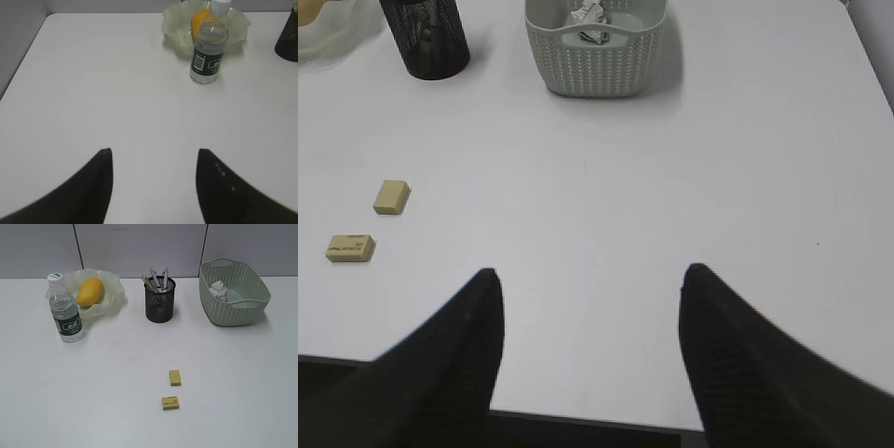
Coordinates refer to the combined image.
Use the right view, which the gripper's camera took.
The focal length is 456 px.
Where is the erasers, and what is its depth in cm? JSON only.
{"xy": [350, 248], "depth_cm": 38.6}
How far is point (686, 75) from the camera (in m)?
0.53
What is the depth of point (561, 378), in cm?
33.1
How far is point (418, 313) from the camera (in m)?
0.36
